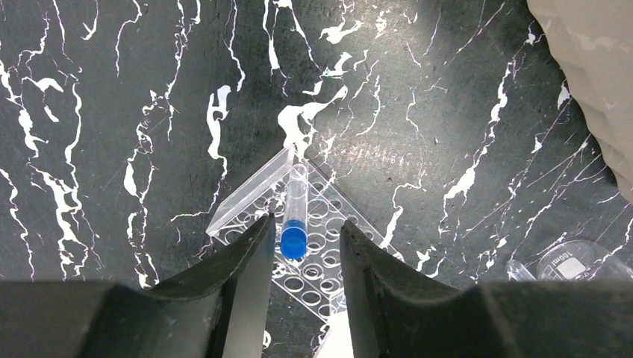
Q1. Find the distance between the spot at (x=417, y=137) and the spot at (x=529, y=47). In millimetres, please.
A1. About 81 millimetres apart.

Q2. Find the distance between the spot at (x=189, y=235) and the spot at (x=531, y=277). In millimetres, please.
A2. About 282 millimetres apart.

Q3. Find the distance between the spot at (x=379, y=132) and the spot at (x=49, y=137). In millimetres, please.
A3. About 227 millimetres apart.

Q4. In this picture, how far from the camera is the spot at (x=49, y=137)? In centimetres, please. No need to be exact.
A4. It's 22 centimetres away.

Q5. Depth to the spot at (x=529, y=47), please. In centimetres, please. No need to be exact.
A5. 19 centimetres, roughly.

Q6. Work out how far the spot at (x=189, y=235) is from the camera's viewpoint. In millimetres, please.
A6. Estimated at 258 millimetres.

